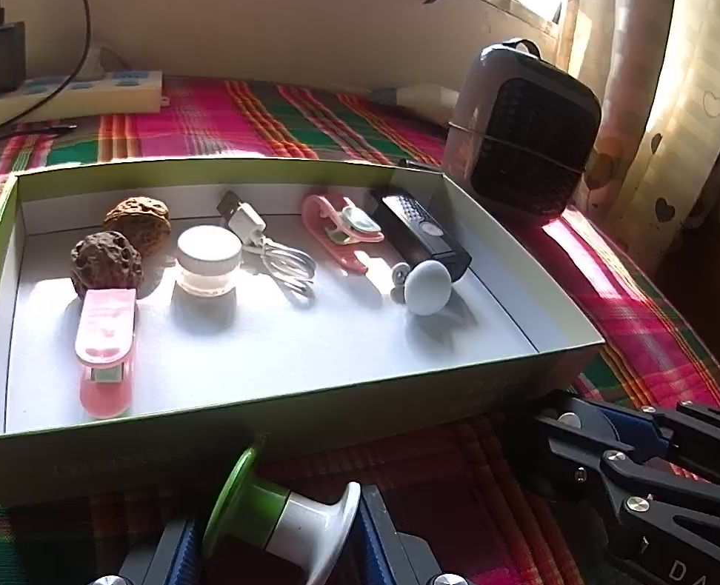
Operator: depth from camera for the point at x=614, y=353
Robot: 26.7 cm
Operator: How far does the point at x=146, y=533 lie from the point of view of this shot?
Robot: 10.3 cm
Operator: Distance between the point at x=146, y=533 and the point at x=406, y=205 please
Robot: 20.9 cm
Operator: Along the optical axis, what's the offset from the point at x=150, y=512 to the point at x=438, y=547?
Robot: 2.1 cm
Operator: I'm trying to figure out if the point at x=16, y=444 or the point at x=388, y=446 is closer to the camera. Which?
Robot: the point at x=16, y=444
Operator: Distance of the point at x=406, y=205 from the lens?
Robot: 25.5 cm
